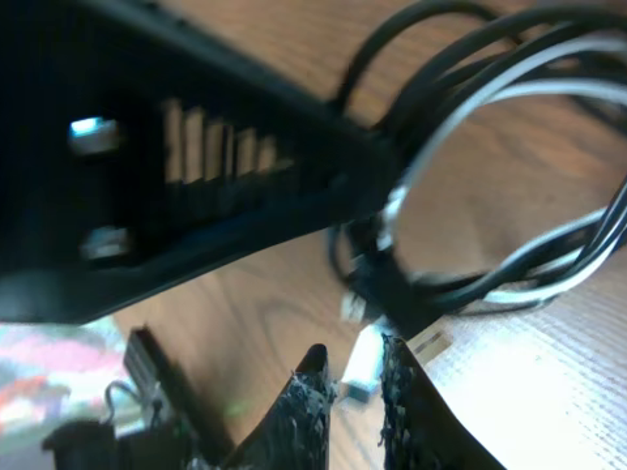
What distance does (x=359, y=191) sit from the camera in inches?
3.87

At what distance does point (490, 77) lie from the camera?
0.326 feet

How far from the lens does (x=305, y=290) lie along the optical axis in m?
0.39

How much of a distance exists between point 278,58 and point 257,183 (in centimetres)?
38.7

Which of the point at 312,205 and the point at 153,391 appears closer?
the point at 312,205

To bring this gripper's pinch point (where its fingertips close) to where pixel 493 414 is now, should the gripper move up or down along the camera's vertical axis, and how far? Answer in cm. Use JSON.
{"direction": "down", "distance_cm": 7.8}

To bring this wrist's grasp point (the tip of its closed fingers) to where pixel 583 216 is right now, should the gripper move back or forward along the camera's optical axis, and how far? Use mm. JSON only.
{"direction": "forward", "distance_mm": 131}

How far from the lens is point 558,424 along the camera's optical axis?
0.753ft

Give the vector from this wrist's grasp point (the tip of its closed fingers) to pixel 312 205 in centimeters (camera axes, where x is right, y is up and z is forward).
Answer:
(-0.7, 4.1, 0.2)

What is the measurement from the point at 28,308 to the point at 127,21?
0.06 metres

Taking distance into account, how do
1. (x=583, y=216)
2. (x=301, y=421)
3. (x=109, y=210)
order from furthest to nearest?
(x=583, y=216), (x=109, y=210), (x=301, y=421)

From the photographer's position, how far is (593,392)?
0.22 meters

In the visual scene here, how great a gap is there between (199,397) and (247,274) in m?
0.18

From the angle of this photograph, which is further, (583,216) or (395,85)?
(395,85)

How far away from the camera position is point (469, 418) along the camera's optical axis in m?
0.27

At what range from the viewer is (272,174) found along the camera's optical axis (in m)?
0.09

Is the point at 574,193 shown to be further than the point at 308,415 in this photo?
Yes

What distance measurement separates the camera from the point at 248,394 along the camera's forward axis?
448 mm

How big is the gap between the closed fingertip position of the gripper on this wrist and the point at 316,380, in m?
0.02

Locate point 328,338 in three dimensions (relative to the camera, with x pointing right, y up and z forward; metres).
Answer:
(0.014, -0.090, 0.367)

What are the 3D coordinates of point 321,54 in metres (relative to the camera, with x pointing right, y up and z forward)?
(0.009, 0.168, 0.392)

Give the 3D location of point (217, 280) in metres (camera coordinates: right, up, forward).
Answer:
(-0.110, -0.052, 0.503)

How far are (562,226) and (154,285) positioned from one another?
0.23m

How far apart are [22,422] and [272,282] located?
92.4 cm

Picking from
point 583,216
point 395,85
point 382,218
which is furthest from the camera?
point 395,85

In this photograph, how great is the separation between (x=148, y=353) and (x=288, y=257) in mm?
303

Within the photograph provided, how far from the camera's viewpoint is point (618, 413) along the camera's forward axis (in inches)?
8.22
